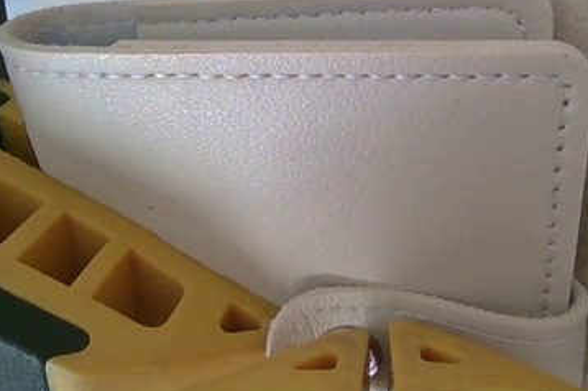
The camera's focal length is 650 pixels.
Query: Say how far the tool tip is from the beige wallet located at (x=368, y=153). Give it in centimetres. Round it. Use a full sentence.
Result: From the end effector fingertips to the beige wallet located at (x=368, y=153) it is 3 cm.
